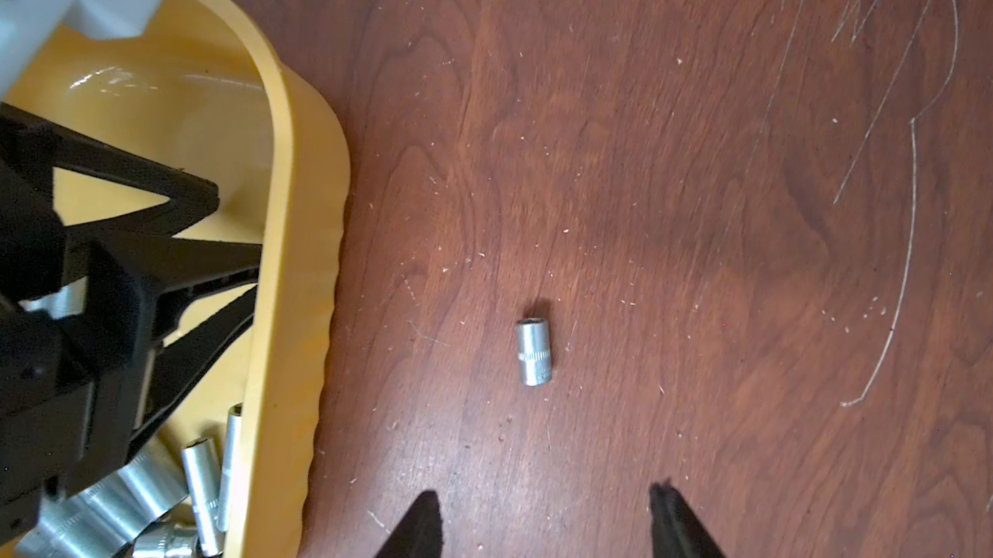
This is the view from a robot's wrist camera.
Prompt: Need to know: does aligning with the short socket seen at (530,328) require a leftward move of the jaws? Answer in JSON.
Response: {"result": true}

Prompt: What is the projected distance from the fingertips to the short socket seen at (530,328) along the approach direction? (Unit: m) Answer in JSON.
Response: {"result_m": 0.092}

